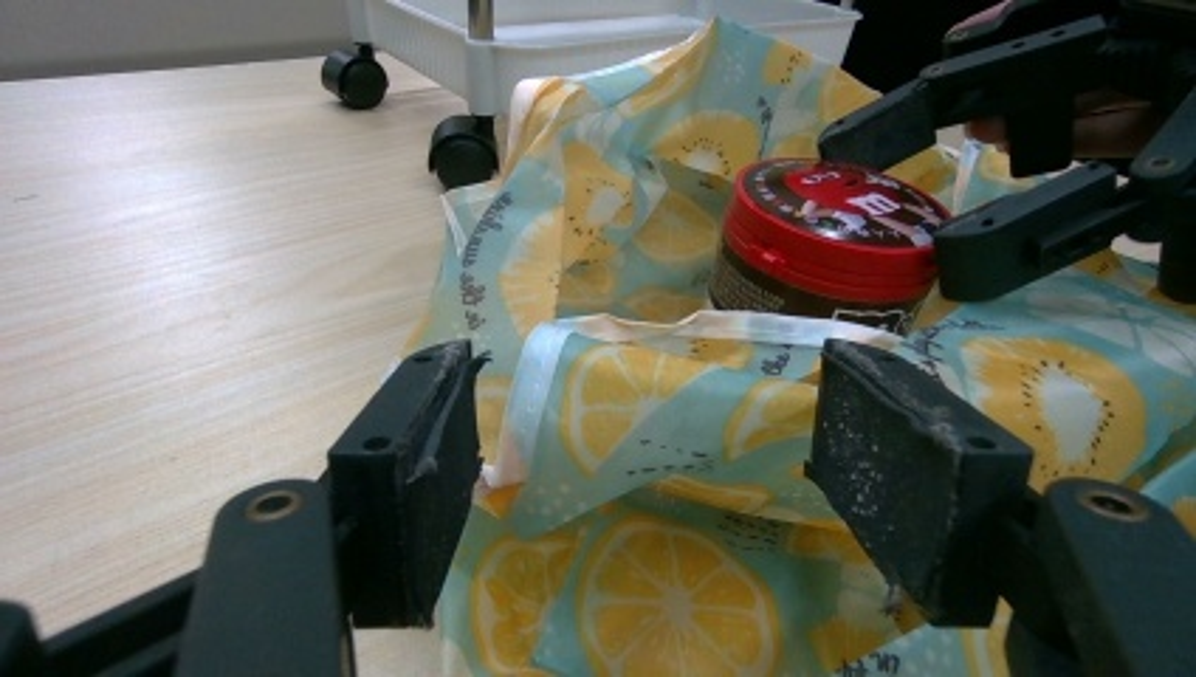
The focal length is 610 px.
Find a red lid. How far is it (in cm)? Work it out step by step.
Position in the image: (833, 227)
Edges: (731, 208), (931, 247)
Size in pixels = √((931 - 731)² + (247 - 208)²) = 204 px
Real size ≈ 5.2 cm
Depth = focal length · real size / size in pixels = 610 · 5.2 / 204 = 15.5 cm
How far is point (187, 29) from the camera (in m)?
1.127
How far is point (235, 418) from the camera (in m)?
0.191
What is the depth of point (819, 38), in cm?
39.2
